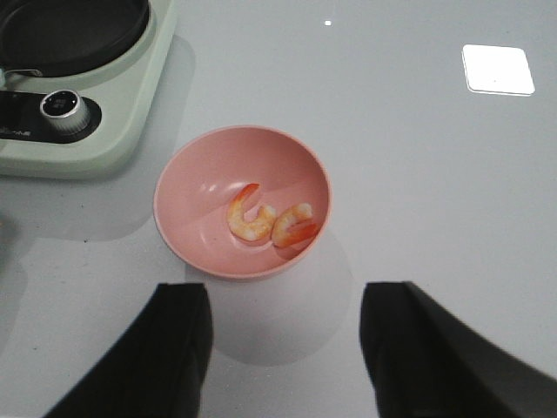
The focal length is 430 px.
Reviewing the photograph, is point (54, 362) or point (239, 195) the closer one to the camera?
point (54, 362)

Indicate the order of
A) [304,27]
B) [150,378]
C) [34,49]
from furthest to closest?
[304,27]
[34,49]
[150,378]

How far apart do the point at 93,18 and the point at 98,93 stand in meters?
0.11

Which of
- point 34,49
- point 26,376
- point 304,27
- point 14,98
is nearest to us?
point 26,376

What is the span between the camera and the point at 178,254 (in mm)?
300

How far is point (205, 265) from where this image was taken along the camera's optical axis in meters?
0.33

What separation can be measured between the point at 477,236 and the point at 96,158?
328 mm

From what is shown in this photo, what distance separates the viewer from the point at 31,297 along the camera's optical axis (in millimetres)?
346

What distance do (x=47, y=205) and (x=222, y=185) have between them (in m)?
0.16

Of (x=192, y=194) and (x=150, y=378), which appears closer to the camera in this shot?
(x=150, y=378)

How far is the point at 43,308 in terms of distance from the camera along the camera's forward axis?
0.34 metres

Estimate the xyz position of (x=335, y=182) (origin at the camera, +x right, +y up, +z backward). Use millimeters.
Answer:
(57, 16, -405)

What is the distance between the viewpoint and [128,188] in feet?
1.31

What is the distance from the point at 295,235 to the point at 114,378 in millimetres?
275

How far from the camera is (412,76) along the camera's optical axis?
0.48 metres

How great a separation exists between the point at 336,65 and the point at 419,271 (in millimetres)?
252

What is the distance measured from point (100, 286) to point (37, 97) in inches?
6.78

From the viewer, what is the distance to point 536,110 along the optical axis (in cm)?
45.3

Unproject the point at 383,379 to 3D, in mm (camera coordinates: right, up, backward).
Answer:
(23, -39, -94)

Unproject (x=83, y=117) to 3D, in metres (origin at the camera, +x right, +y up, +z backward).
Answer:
(-0.157, 0.066, -0.352)

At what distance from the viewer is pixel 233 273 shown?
343 millimetres

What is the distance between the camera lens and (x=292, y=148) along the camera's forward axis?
0.36 meters

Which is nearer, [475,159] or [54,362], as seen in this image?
[54,362]
